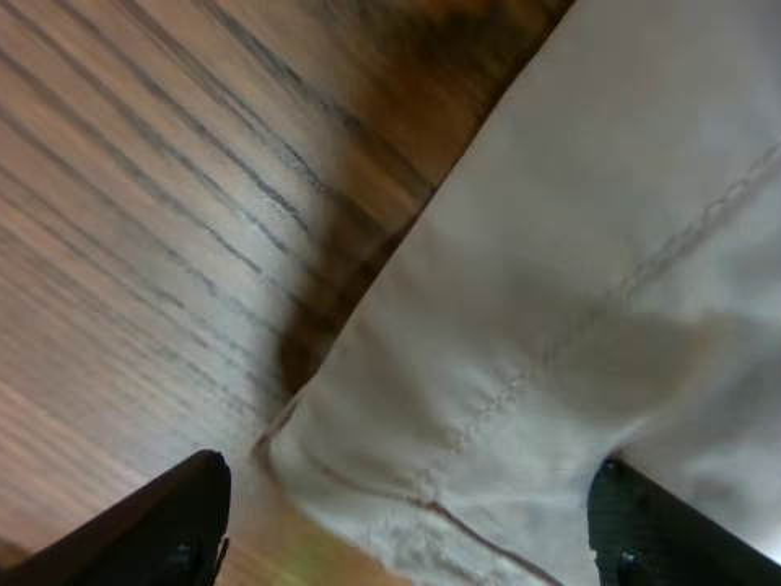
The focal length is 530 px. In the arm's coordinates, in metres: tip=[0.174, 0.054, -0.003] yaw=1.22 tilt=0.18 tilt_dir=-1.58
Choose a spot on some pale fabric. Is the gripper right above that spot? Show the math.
Pale fabric: pixel (648, 298)
Spot straight below the gripper: (416, 450)
Error right in the picture ≈ 0.035 m
Error up in the picture ≈ 0.038 m
Picture right, in the arm's axes = (cos(yaw), sin(yaw)) = (cos(1.22), sin(1.22)) = (0.344, 0.939)
Picture up, in the arm's axes = (-sin(yaw), cos(yaw)) = (-0.939, 0.344)
Move = error right * picture right + error up * picture up = 0.035 * (0.344, 0.939) + 0.038 * (-0.939, 0.344) = (-0.024, 0.046) m
Target = tip + move = (0.174, 0.054) + (-0.024, 0.046) = (0.150, 0.100) m
Length of the move = sqrt((-0.024)^2 + 0.046^2) = 0.052 m
Lined up (within 0.02 m)? 0.052 >= 0.02, so no
